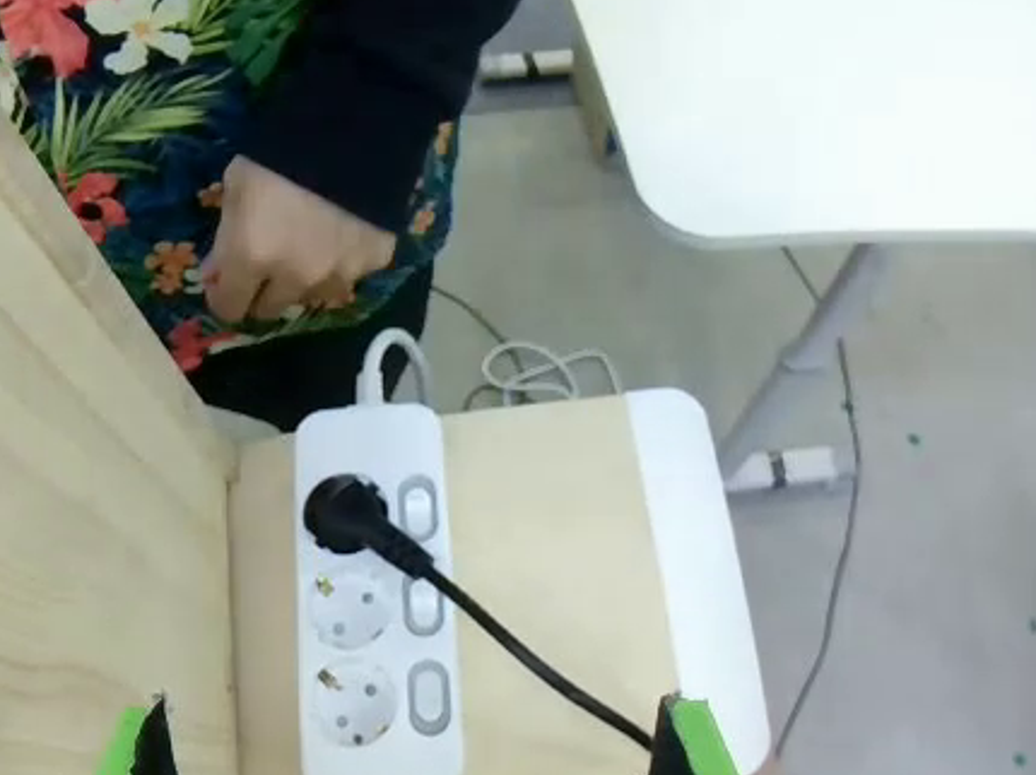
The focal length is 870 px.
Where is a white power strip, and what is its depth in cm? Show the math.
Location: (381, 732)
Endpoints: (300, 604), (440, 596)
Apparent span = sqrt((440 - 300)^2 + (604 - 596)^2) = 140 px
True span: about 6.1 cm
Depth = focal length * true span / apparent span = 870 * 6.1 / 140 = 37.9 cm
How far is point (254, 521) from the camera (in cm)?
42.8
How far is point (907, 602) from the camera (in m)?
1.285
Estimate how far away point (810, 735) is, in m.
1.236
